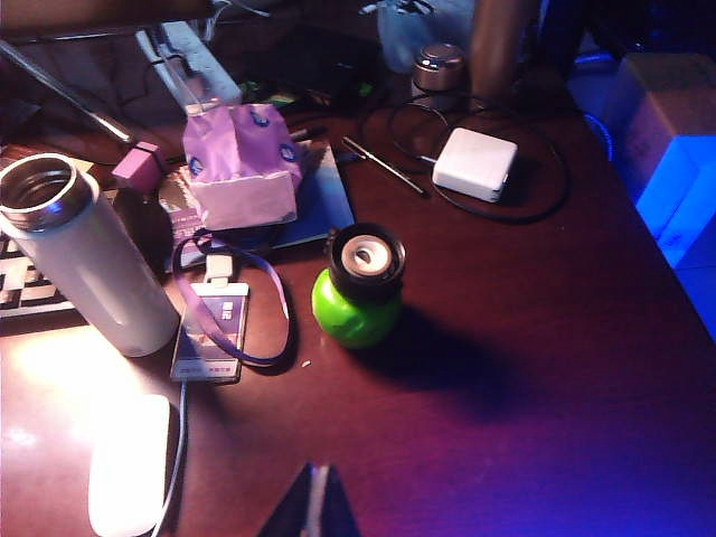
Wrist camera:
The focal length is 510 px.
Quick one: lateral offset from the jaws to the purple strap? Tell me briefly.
It's 155 mm left.
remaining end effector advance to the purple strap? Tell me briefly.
The purple strap is 348 mm ahead.
